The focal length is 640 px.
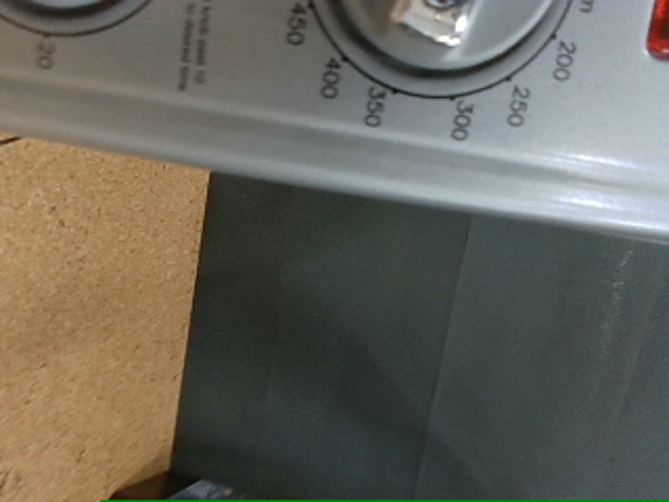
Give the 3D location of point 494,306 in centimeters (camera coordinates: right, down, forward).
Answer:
(10.5, 4.1, 44.7)

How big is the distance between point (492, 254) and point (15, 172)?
0.297m

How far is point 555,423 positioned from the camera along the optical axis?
0.454 metres

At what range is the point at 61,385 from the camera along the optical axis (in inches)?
13.40

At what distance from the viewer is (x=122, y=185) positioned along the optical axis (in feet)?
1.183

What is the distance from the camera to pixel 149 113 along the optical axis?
4.19 inches

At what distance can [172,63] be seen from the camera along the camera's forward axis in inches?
4.12

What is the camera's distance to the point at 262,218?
47.5cm

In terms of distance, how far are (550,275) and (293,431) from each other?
229 millimetres

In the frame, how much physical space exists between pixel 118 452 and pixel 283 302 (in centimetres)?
15.1

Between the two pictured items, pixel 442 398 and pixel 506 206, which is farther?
pixel 442 398

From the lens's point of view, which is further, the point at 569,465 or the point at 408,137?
the point at 569,465

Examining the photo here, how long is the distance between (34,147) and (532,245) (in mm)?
307

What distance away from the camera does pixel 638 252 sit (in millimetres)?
422

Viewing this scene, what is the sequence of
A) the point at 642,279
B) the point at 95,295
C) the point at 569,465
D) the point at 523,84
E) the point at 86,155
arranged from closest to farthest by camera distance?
the point at 523,84, the point at 86,155, the point at 95,295, the point at 642,279, the point at 569,465

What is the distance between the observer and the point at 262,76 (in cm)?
10.4

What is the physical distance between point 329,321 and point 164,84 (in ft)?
1.249

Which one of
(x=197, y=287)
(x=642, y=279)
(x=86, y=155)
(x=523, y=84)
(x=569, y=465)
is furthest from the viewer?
(x=197, y=287)

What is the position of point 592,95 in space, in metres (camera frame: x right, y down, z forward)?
(0.040, -0.025, 0.105)

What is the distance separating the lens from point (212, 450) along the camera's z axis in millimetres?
518

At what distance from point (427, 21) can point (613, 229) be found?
0.159ft

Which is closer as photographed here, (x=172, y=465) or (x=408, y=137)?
(x=408, y=137)

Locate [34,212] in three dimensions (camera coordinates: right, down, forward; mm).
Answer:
(-140, -16, 291)
